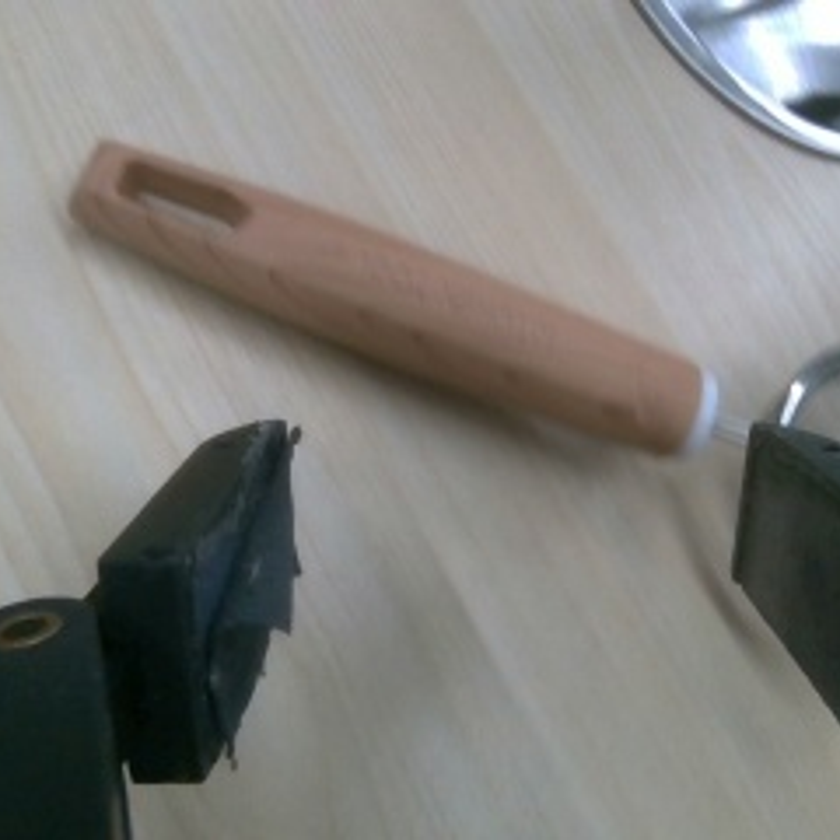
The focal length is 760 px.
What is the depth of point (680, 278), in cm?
20.0
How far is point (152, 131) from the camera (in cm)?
15.3
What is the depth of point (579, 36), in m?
0.215
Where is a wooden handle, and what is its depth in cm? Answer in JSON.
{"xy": [337, 278], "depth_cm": 14.2}
